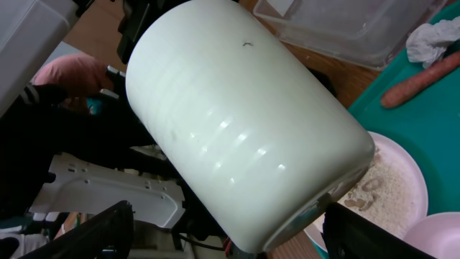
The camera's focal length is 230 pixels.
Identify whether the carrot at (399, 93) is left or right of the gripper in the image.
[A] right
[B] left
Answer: [A] right
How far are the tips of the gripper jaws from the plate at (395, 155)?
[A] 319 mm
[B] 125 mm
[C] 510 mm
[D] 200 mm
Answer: [A] 319 mm
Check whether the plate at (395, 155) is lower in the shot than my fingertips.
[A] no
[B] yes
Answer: [A] no
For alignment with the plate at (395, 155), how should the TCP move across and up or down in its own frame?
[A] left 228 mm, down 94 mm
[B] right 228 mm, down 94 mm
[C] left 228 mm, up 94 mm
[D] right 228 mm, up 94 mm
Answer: [B] right 228 mm, down 94 mm
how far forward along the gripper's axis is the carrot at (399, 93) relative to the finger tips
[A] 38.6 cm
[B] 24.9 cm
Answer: [B] 24.9 cm
